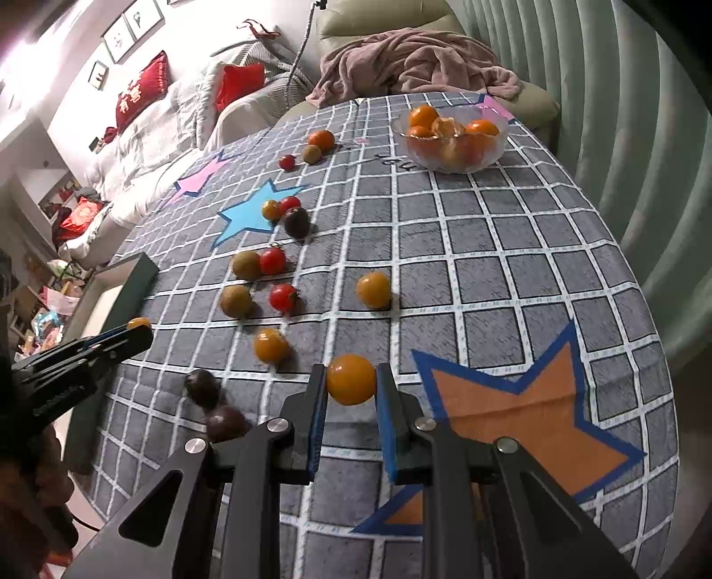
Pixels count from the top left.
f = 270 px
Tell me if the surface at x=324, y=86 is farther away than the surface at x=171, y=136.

no

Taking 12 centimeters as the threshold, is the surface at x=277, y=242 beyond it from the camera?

yes

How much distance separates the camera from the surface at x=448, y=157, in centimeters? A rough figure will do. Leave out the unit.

22

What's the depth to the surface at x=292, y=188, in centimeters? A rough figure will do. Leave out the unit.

31

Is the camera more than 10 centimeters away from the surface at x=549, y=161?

yes

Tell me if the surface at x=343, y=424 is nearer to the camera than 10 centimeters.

no

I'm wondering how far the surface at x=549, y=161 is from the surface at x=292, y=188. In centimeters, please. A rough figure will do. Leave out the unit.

31

